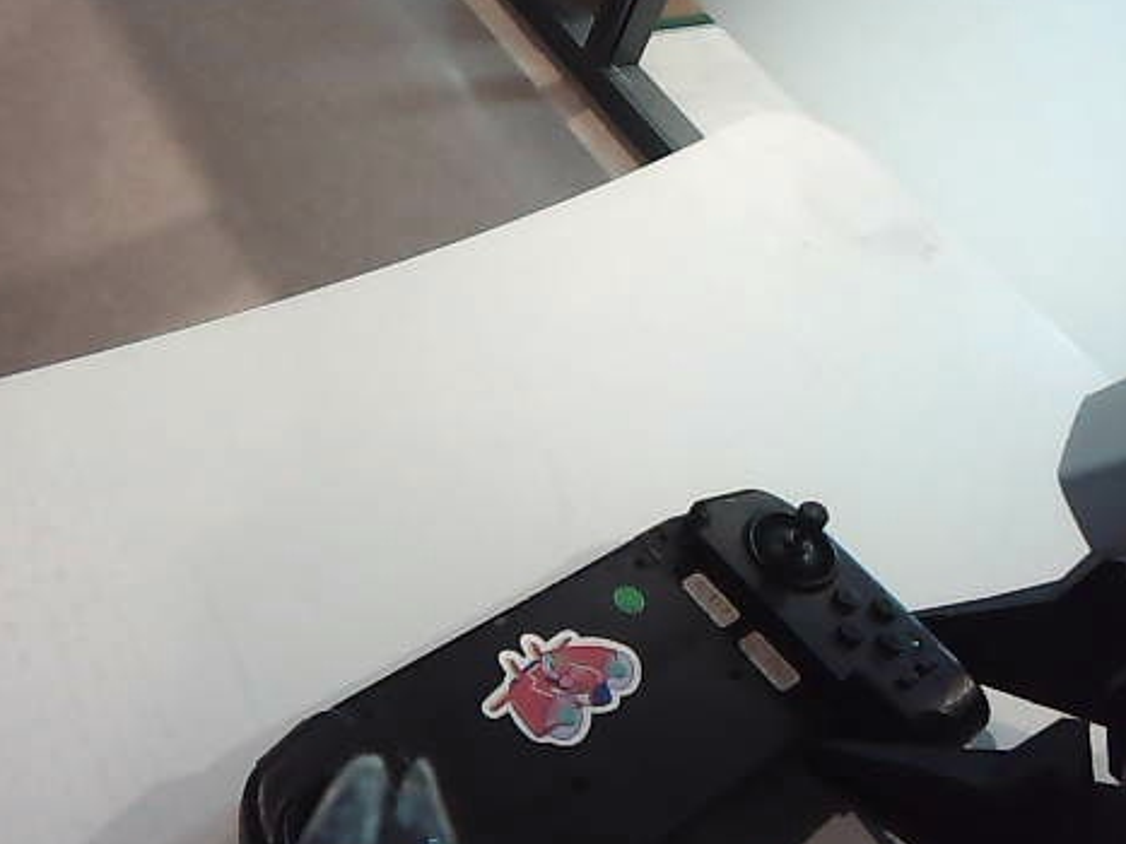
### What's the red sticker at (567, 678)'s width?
Approximately 3.6cm

